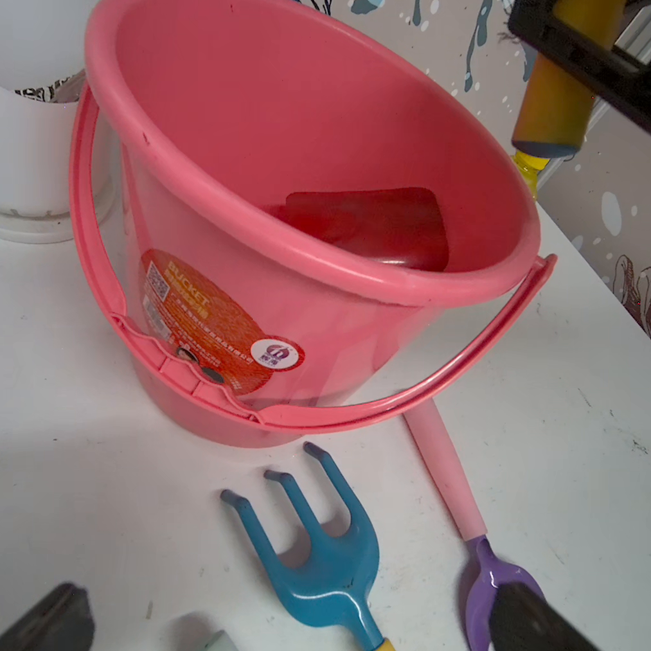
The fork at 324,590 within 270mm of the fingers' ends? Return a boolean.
True
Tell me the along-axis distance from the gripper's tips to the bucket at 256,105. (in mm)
The bucket at 256,105: 245mm.
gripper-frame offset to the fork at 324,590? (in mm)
Go 17mm to the right, 123mm down and 92mm forward.
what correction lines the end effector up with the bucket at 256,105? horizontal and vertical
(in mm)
23mm to the left and 96mm up.
